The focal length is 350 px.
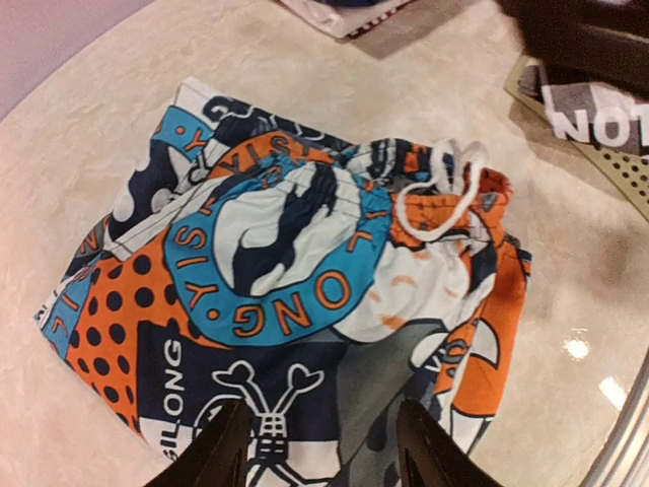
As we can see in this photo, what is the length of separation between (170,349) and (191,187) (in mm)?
121

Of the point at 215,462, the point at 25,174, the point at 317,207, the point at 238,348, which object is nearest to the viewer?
the point at 215,462

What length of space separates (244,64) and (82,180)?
189mm

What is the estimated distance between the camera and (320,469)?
14.4 centimetres

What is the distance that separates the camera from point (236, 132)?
0.249 m

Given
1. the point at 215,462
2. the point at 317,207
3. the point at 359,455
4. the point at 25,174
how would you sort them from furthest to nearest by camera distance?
the point at 25,174 > the point at 317,207 > the point at 359,455 > the point at 215,462

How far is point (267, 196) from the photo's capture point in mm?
211

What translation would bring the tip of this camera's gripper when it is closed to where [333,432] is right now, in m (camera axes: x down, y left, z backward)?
(0.041, -0.005, -0.057)

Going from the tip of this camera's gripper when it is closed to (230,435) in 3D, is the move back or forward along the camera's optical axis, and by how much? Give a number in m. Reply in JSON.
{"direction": "back", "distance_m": 0.019}

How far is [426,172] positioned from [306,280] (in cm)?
11.4

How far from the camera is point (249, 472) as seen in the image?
0.485 ft

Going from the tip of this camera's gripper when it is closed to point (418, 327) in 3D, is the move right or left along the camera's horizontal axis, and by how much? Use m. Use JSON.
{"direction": "right", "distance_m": 0.049}

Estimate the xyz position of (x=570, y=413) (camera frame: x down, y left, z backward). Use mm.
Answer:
(143, -203, -207)

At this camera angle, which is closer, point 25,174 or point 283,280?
point 283,280

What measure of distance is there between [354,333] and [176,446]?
0.415ft

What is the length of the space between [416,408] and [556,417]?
0.224 metres

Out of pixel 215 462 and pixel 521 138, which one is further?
pixel 521 138

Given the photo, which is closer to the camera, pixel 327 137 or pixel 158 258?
pixel 158 258

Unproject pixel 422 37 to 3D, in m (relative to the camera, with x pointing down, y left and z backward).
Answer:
(-0.224, -0.112, -0.330)

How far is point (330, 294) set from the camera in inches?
6.97

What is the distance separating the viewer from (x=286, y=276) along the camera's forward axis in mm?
180

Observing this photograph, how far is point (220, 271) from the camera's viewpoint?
0.188 m

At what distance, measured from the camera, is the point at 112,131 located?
0.902 ft

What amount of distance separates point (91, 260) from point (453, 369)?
0.250m

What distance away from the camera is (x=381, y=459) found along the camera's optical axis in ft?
0.497

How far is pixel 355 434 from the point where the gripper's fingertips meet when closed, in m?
0.075

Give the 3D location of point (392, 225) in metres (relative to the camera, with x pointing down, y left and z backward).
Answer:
(-0.007, -0.039, -0.189)
